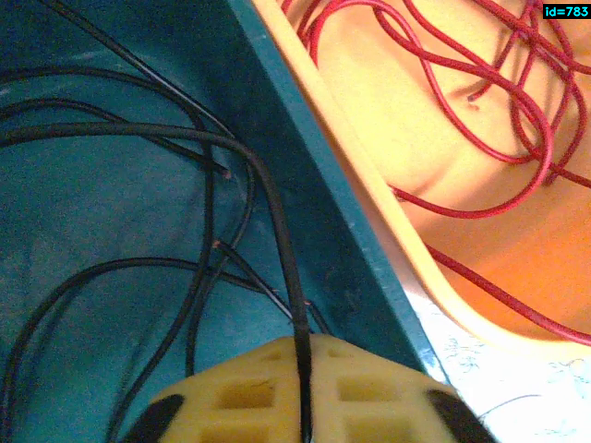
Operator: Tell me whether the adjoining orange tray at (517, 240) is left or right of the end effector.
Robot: Right
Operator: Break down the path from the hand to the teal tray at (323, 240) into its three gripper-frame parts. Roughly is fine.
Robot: Right 6 millimeters, up 17 millimeters and forward 30 millimeters
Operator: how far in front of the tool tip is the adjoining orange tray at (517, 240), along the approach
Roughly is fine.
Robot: 76 millimeters
